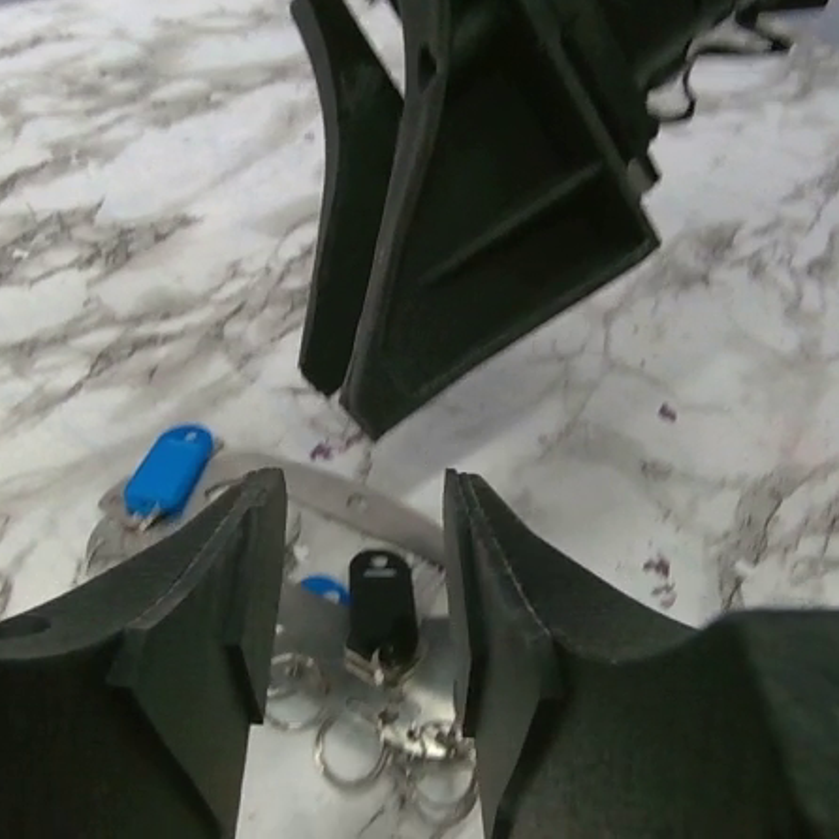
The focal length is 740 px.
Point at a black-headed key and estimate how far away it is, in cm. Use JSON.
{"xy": [377, 599], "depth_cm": 24.5}
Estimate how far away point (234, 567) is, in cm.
10.1
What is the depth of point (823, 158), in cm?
48.3
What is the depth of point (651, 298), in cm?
37.5
